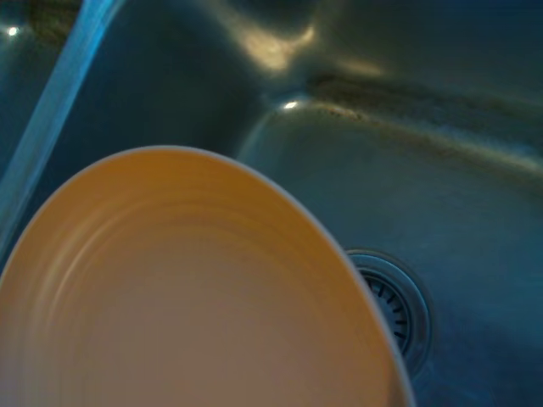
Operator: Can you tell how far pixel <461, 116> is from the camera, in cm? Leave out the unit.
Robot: 39.9
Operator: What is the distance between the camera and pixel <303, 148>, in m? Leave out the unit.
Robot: 0.451
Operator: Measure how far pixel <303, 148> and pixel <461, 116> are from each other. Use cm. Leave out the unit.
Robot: 13.2
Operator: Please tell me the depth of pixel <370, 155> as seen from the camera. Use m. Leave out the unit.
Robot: 0.425
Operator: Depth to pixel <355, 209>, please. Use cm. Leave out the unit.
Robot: 41.9
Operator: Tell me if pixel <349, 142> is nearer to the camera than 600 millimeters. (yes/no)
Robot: Yes.
